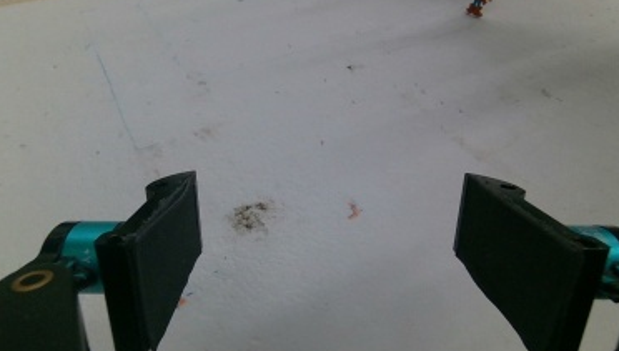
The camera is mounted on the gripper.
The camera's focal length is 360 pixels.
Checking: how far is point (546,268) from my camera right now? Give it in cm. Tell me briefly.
The camera is separated from point (546,268) by 7.3cm.
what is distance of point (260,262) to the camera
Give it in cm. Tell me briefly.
The camera sees point (260,262) at a depth of 17.4cm.
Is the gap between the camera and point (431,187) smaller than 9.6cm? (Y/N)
N
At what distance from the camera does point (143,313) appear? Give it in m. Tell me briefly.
The depth of point (143,313) is 0.067m.
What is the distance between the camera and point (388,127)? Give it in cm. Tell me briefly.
Measured from the camera, point (388,127) is 25.0cm away.
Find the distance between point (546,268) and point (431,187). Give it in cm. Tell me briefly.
A string stretched from point (546,268) to point (431,187) would measure 14.3cm.
